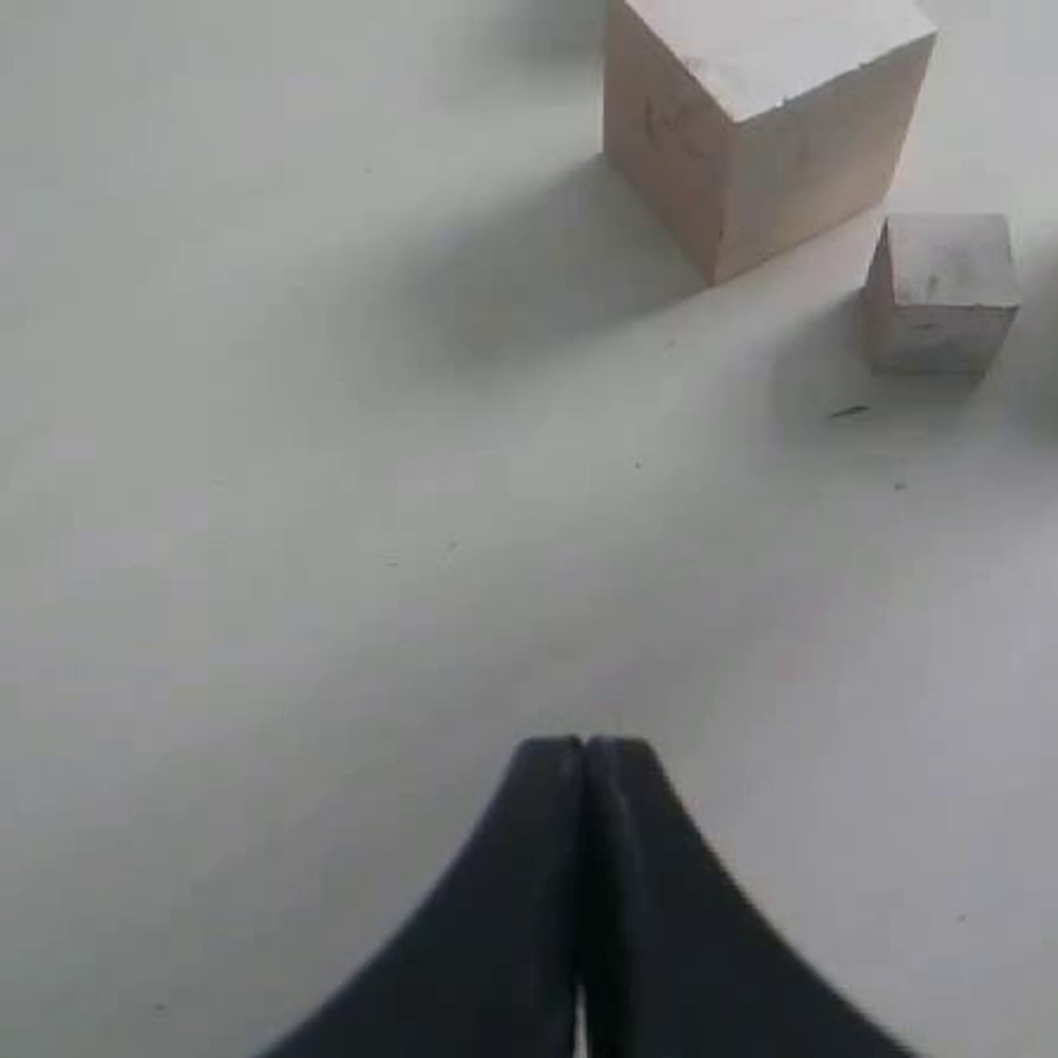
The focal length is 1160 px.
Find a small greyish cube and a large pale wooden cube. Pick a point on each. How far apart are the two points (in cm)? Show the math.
Small greyish cube: pixel (943, 289), depth ≈ 38.2 cm
Large pale wooden cube: pixel (765, 121), depth ≈ 36.8 cm
Difference across the image ≈ 7.8 cm
Depth difference = 38.2 − 36.8 = 1.4 cm
Straight-line distance = √(difference across the image² + depth difference²) = √(7.8² + 1.4²) = 7.9 cm
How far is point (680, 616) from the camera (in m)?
0.373
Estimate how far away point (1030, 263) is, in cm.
43.5
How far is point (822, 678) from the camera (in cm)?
36.2
